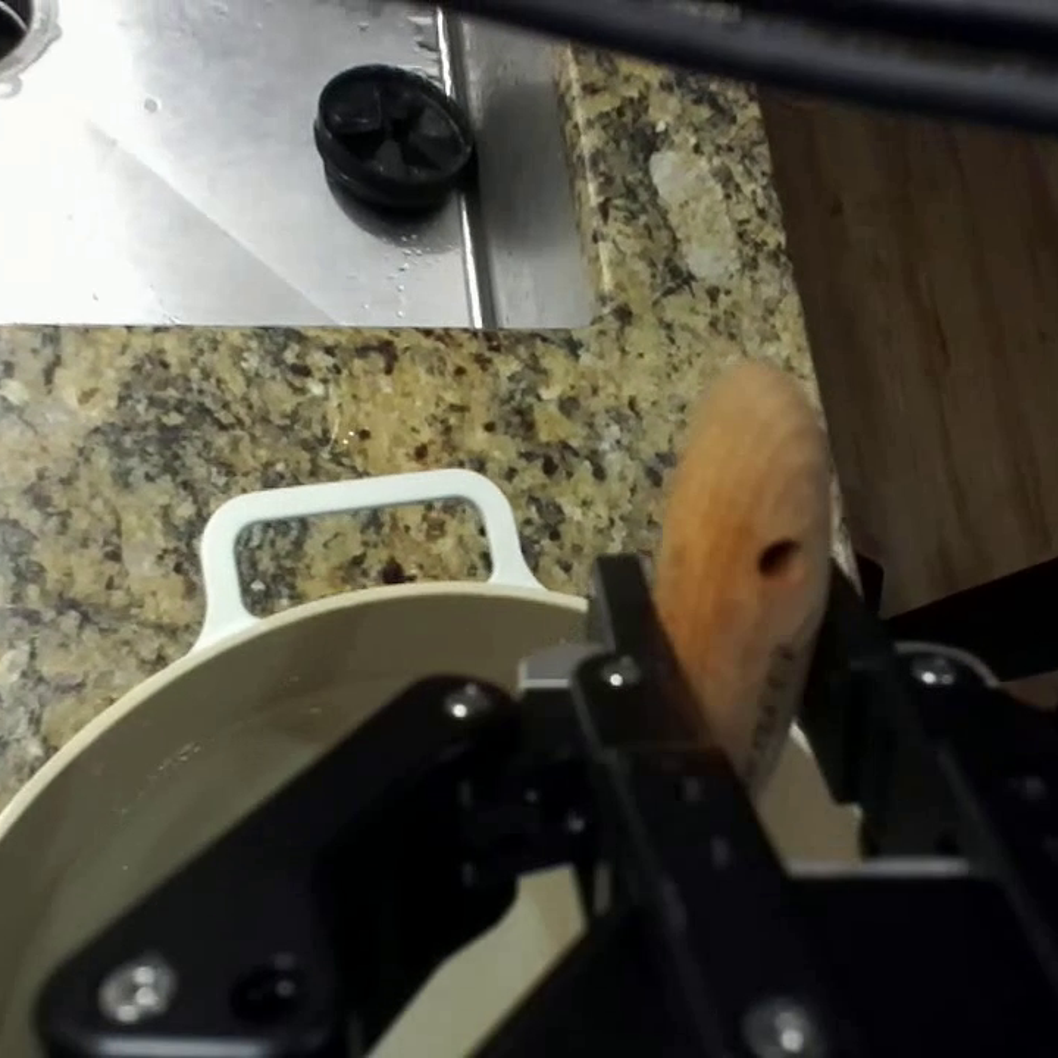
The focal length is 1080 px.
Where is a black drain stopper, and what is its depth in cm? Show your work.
Position in the image: (394, 137)
Opposite edges: (314, 127), (473, 150)
Span in the image = √((473 − 314)² + (150 − 127)²) = 161 px
Actual span ≈ 8.6 cm
Distance from the camera = focal length × actual span ÷ span in the image = 1080 × 8.6 ÷ 161 = 57.7 cm
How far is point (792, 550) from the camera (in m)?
0.141
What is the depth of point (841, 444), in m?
1.505
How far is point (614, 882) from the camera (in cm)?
10.4
